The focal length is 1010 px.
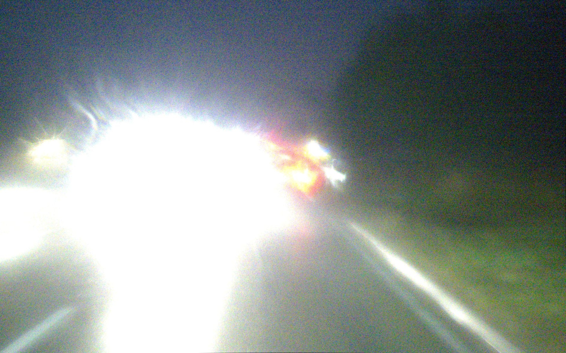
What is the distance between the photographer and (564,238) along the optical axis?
48.6ft

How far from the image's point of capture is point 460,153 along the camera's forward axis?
30.4 metres

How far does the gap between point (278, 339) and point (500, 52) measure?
22532mm

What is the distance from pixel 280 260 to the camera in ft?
46.4

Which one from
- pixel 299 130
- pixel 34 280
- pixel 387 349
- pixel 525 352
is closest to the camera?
pixel 525 352

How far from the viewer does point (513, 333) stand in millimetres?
8054

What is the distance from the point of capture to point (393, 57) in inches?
1238

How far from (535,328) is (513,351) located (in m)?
0.27

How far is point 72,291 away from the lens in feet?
36.3

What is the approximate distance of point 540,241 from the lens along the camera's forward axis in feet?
47.6

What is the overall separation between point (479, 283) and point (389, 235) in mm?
6133

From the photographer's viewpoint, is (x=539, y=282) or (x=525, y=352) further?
(x=539, y=282)

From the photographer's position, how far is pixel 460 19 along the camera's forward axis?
96.2 feet

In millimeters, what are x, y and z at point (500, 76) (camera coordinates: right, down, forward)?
(6392, -2814, 29489)

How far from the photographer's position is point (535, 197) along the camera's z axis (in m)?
24.2

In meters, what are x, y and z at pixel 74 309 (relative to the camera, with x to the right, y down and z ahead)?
(-1.99, 1.31, 9.72)

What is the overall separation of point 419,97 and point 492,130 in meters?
2.42

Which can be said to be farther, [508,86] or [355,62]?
[355,62]

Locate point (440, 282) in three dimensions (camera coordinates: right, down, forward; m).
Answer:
(1.81, 1.24, 11.47)

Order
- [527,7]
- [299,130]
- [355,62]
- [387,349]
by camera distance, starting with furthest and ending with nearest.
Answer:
1. [355,62]
2. [299,130]
3. [527,7]
4. [387,349]

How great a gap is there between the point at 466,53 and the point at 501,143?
9.18ft

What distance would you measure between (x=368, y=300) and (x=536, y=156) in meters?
16.4
